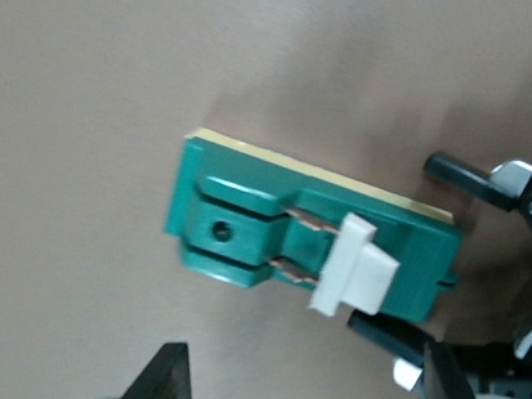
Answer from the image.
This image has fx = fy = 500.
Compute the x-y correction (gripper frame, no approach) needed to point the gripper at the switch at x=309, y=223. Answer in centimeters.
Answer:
0.1 right / 4.3 up
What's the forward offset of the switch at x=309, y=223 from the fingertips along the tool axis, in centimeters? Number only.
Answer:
2.7
